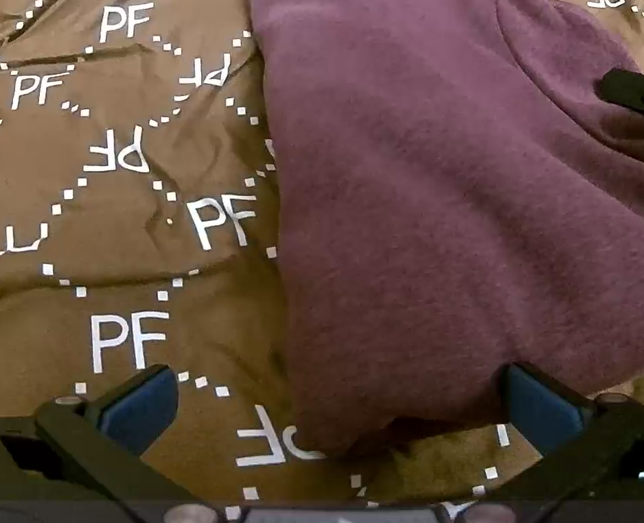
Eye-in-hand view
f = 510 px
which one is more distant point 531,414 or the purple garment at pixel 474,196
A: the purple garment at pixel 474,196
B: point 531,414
A
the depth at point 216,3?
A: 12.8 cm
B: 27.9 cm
B
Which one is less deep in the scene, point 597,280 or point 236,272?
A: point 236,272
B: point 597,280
B
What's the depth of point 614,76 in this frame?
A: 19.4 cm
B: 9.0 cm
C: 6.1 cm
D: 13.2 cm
A
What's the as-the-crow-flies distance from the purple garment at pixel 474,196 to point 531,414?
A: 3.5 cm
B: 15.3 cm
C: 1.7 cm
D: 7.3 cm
D
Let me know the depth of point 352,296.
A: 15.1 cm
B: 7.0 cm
A
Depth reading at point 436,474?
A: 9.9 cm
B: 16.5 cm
B
